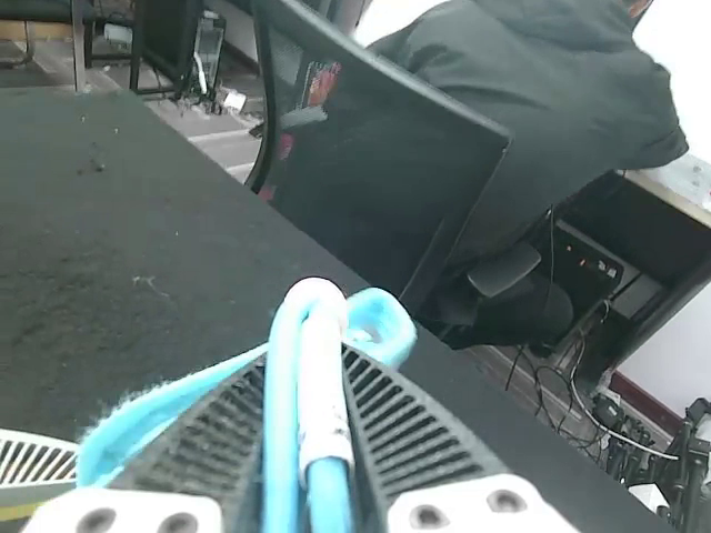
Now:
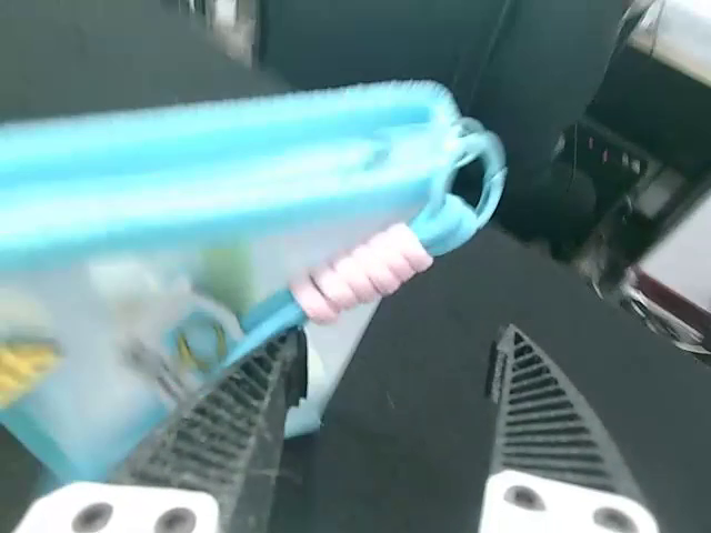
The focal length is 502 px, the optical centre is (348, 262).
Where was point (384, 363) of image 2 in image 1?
hidden
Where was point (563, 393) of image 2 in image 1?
on the gripper
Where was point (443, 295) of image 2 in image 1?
hidden
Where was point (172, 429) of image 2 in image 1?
on the gripper
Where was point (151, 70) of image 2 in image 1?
[147, 165]
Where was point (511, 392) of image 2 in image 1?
on the gripper
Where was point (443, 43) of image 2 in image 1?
[418, 163]
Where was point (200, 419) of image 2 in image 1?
on the gripper
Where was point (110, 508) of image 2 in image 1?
on the gripper
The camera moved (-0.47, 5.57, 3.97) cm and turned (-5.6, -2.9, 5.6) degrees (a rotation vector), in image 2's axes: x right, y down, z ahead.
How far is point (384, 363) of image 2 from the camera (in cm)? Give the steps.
In image 1: hidden, so can't triangulate
Depth by eye ≈ 33.7 cm
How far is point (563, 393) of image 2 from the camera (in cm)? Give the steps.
In image 1: it moves with the camera, so can't triangulate
Depth by eye ≈ 10.6 cm
